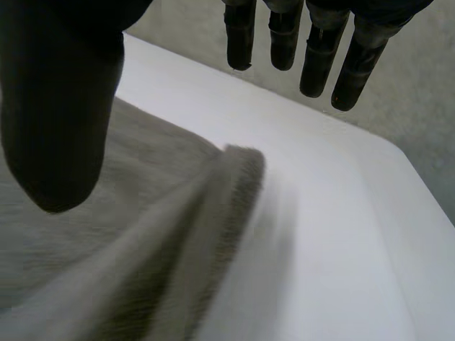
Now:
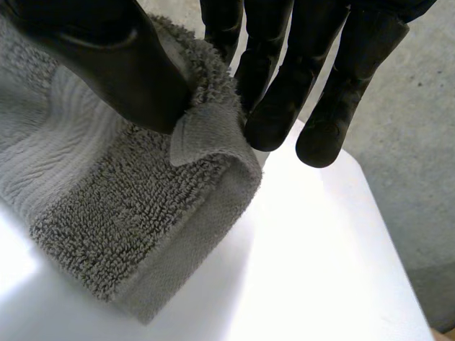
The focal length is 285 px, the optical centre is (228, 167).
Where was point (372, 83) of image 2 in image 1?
[403, 58]
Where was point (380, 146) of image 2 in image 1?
[423, 126]
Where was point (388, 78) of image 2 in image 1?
[421, 48]
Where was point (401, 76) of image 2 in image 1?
[437, 44]
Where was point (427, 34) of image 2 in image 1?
out of view
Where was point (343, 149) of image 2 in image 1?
[380, 136]
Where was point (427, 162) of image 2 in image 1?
out of view
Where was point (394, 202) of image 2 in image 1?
[448, 184]
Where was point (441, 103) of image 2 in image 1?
out of view
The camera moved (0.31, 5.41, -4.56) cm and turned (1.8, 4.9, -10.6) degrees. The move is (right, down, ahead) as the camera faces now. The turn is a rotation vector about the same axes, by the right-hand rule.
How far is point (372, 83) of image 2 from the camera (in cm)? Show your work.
In image 1: (403, 58)
Lens distortion: small
With the camera's turn undone = (403, 58) rotated by (-1.8, -4.9, 10.6) degrees = (385, 103)
Shift in y = 103 - 83 = 20 px
Pixels from centre = 103 - 167 = -64 px
Depth = (focal length * move down - pixels from centre * move ahead) / shift = (285 * 5.41 - (-64) * (-4.56)) / 20 = (1541.85 - 291.84) / 20 = 1250.01 / 20 = 62.5 cm
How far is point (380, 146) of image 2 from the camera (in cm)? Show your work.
In image 1: (423, 126)
Lens distortion: small
With the camera's turn undone = (423, 126) rotated by (-1.8, -4.9, 10.6) degrees = (392, 169)
Shift in y = 169 - 146 = 23 px
Pixels from centre = 169 - 167 = 2 px
Depth = (focal length * move down - pixels from centre * move ahead) / shift = (285 * 5.41 - 2 * (-4.56)) / 23 = (1541.85 - (-9.12)) / 23 = 1550.97 / 23 = 67.4 cm
